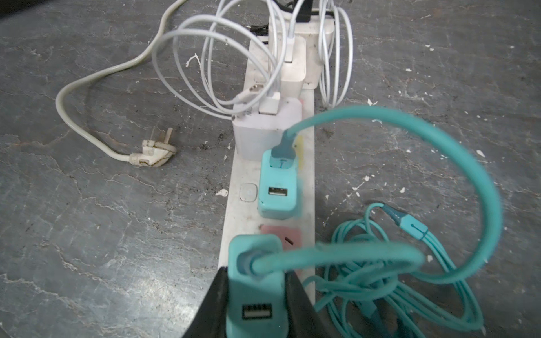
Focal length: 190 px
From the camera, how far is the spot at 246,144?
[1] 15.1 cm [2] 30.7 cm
[1] 15.1 cm

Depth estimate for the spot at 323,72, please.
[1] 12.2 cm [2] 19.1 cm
[2] 19.1 cm

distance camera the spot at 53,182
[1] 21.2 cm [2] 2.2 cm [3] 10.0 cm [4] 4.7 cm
[1] 21.2 cm

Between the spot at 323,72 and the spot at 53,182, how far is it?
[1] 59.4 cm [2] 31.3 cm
[2] 31.3 cm

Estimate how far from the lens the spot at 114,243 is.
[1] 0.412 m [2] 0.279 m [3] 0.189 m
[3] 0.189 m

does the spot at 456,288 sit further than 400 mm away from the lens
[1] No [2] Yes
[1] No

